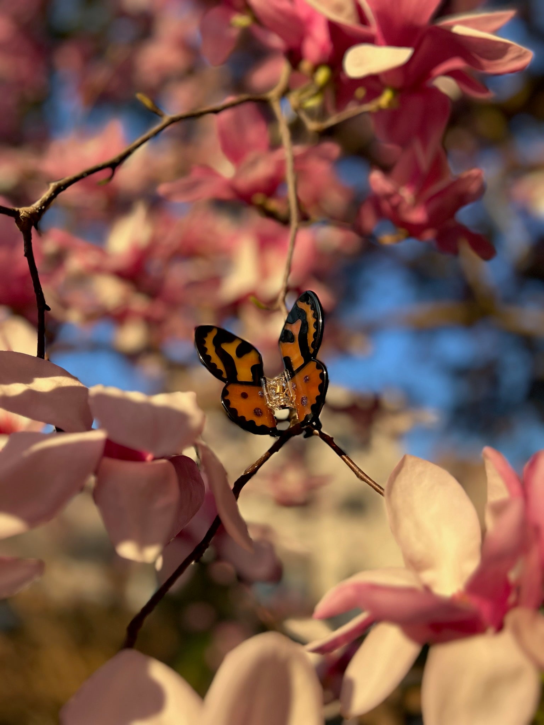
(1) So how far away from us is the dark branch fork at pixel (x=216, y=523) in this picture? Roughly is fine.
Solution: 0.39m
(2) How long is the pink magnolia blossom at pixel (x=262, y=167) in actual size? Roughly is fine.
Solution: 0.13m
(3) Figure out whether the pink magnolia blossom at pixel (x=262, y=167) or the pale pink petal at pixel (x=433, y=523) is nearer the camera.
Solution: the pale pink petal
(4) Next: overall length of the orange butterfly wing at pixel (x=304, y=357). Roughly is fine.
Solution: 0.06m
(5) For the log: distance between the pale pink petal at pixel (x=433, y=523) and the butterfly hair clip at pixel (x=249, y=371)? Roughly is fine.
Solution: 0.11m
(6) Does the butterfly hair clip measure less than 0.1m from side to side?
Solution: yes
